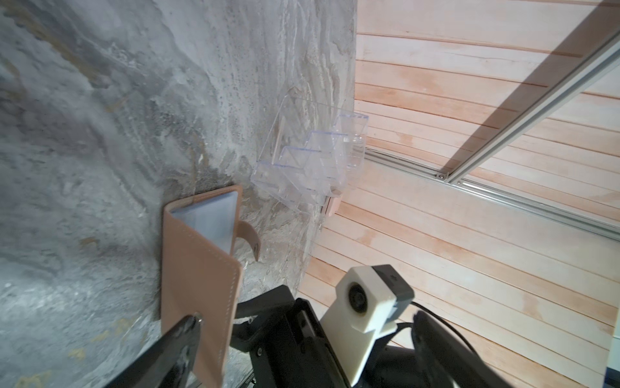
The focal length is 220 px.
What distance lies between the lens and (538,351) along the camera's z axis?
68.3 cm

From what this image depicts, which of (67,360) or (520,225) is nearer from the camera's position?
(67,360)

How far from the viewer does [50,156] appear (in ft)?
0.30

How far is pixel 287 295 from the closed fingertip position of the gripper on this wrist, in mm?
104

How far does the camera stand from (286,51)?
0.22 meters

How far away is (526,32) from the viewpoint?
35.5 cm

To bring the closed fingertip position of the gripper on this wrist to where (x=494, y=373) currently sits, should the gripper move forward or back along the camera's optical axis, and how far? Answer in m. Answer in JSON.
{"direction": "back", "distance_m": 0.034}

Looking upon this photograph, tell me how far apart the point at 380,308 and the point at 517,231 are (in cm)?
93.7

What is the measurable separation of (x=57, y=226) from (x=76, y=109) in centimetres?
5.2

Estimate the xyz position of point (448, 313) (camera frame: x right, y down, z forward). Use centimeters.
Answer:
(49.7, 37.0, 74.8)

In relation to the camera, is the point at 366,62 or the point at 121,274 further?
the point at 366,62

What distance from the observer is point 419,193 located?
2.749 feet

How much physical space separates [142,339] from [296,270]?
46.0cm

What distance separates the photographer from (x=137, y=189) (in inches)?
5.11

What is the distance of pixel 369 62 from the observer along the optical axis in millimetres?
513

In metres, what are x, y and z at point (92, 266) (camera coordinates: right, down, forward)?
(-0.118, 0.035, 0.121)

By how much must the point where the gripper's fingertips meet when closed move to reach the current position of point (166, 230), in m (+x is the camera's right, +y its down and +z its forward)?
(-0.094, -0.031, 0.053)

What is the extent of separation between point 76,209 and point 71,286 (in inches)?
1.63

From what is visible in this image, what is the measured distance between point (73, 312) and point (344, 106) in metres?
0.52

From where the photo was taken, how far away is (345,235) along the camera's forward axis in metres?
0.86

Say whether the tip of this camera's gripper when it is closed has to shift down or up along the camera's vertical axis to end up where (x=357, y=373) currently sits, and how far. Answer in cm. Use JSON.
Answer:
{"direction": "down", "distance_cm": 5.8}

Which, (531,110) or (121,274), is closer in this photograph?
(121,274)

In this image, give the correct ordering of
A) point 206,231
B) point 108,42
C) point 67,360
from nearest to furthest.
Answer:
point 108,42, point 67,360, point 206,231

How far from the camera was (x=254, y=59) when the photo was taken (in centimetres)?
18.4

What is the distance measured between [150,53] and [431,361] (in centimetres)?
18.4

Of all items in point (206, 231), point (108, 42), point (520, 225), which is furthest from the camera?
point (520, 225)

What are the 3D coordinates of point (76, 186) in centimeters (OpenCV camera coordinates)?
(-10.8, -0.6, 10.3)
